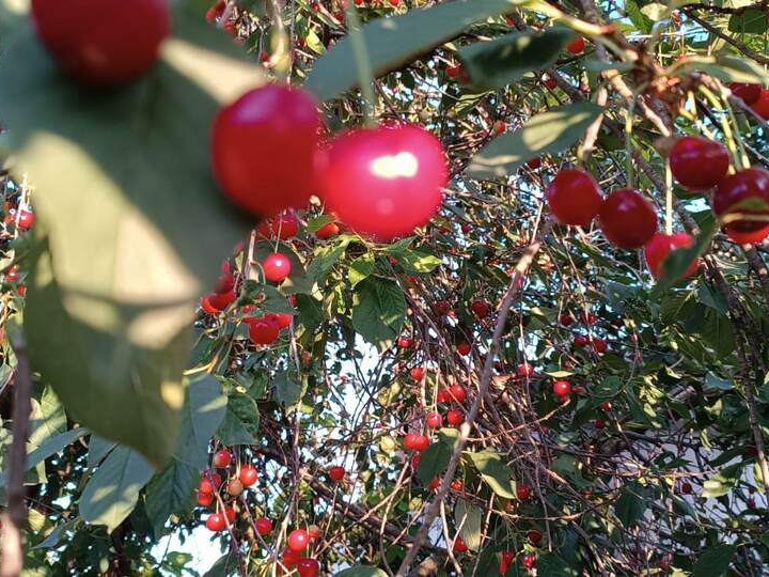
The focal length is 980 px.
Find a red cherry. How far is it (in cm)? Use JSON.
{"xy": [267, 149], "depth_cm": 14.1}
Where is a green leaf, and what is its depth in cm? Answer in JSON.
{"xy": [122, 223], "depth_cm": 13.6}
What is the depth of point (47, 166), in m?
0.134
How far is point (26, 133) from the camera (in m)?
0.135
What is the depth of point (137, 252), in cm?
13.5
